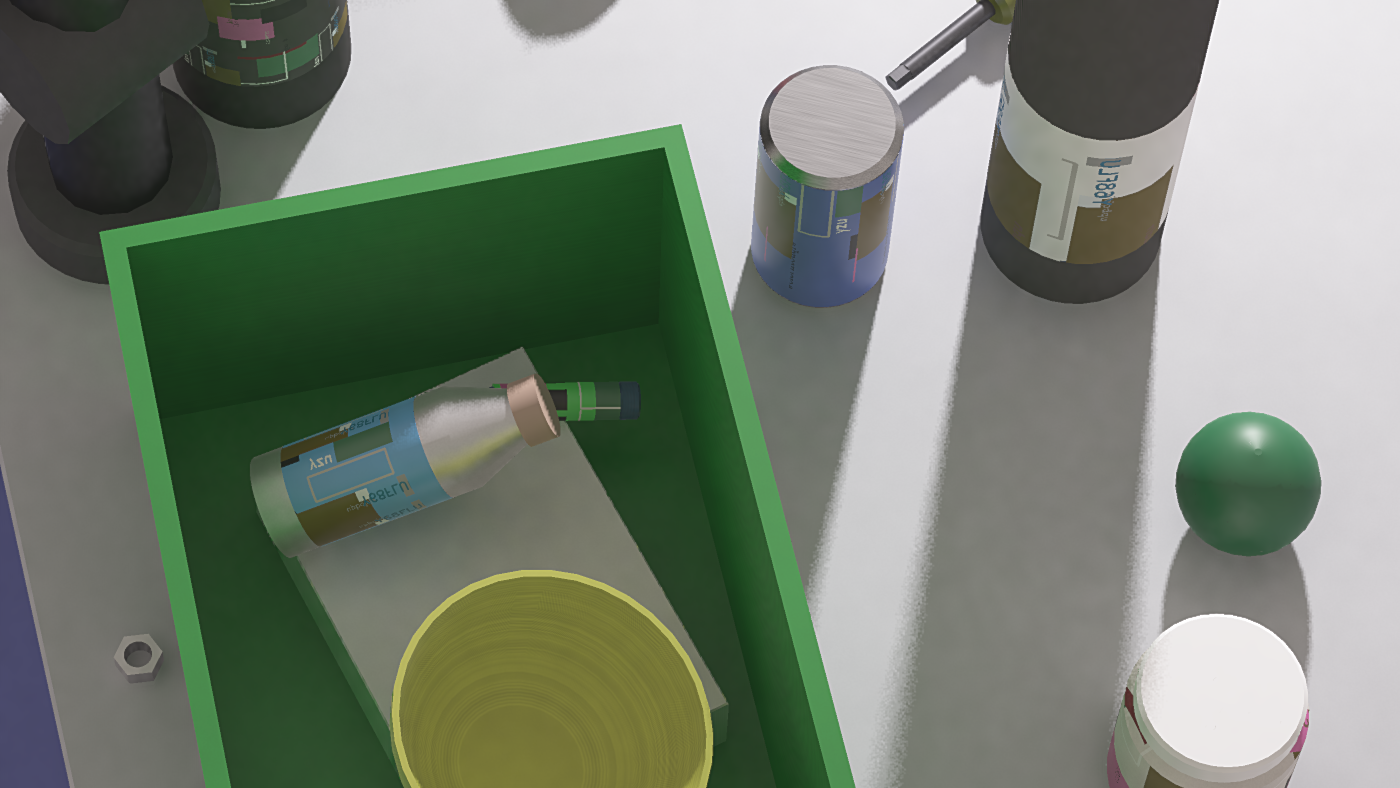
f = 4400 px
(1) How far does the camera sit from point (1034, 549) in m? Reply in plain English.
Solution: Point (1034, 549) sits about 2.05 metres away.
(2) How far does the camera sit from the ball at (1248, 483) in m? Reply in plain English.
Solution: The ball at (1248, 483) sits about 1.99 metres away.
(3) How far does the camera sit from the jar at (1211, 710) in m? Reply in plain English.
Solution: The jar at (1211, 710) sits about 1.91 metres away.
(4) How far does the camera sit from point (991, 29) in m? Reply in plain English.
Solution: Point (991, 29) sits about 2.17 metres away.
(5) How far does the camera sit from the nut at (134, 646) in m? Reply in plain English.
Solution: The nut at (134, 646) sits about 2.01 metres away.
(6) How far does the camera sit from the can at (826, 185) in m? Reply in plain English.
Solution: The can at (826, 185) sits about 1.99 metres away.
